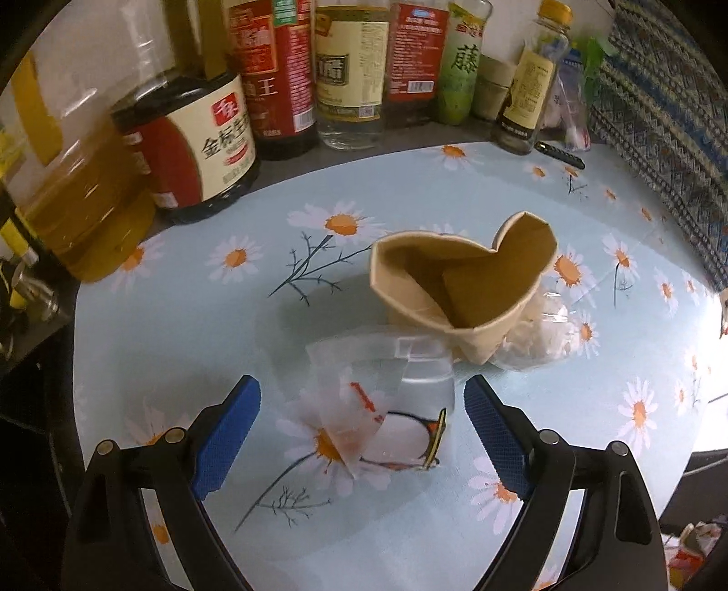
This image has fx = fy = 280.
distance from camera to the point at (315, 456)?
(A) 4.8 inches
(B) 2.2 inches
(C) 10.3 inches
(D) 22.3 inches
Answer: A
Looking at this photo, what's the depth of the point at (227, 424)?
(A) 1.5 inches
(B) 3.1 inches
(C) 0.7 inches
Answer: B
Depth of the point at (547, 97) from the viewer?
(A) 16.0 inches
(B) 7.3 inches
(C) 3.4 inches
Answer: B
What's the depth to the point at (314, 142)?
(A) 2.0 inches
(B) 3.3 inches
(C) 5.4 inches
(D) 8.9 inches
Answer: D
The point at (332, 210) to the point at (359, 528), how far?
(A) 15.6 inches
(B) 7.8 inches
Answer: B
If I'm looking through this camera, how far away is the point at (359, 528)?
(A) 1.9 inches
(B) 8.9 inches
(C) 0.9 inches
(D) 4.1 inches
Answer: D
